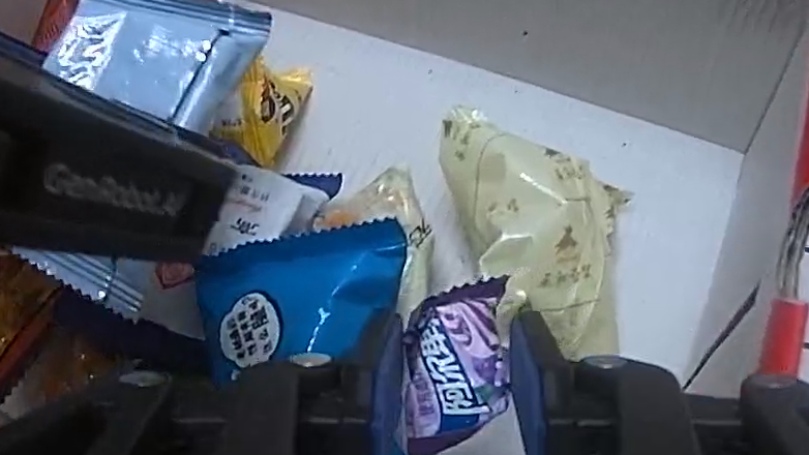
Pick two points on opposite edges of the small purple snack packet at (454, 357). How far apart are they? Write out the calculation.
True size ≈ 3.0 cm
Edge pixels: (452, 288), (458, 442)
Size in the image = √((458 - 452)² + (442 - 288)²) = 154 px
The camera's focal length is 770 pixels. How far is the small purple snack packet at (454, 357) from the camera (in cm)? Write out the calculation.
Distance = focal length × true size / size in the image = 770 × 3.0 / 154 = 15.0 cm
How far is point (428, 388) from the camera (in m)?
0.140
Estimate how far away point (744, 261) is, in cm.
20.0
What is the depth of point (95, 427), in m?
0.079
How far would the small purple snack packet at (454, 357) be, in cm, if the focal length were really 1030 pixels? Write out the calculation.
Distance = focal length × true size / size in the image = 1030 × 3.0 / 154 = 20.1 cm
